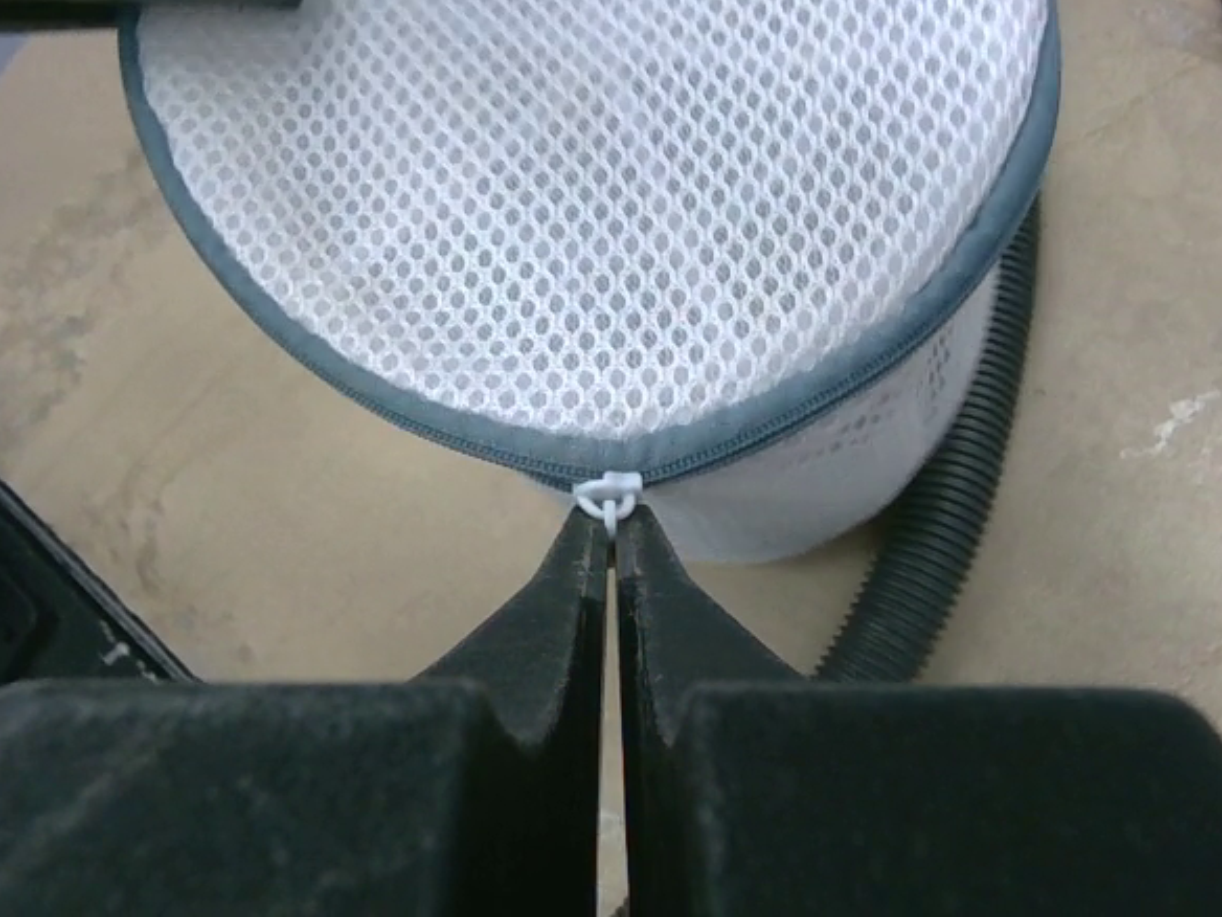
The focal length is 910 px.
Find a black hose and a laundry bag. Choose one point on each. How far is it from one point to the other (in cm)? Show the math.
Black hose: at (934, 520), depth ~ 24.6 cm
Laundry bag: at (601, 183), depth ~ 14.6 cm
Offset across the image ~ 10.9 cm
Depth offset = 24.6 - 14.6 = 10.0 cm
Distance = sqrt(offset across the image**2 + depth offset**2) = sqrt(10.9**2 + 10.0**2) = 14.8 cm
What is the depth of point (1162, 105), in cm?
27.6
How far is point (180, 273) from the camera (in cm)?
42.7
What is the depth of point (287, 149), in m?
0.15
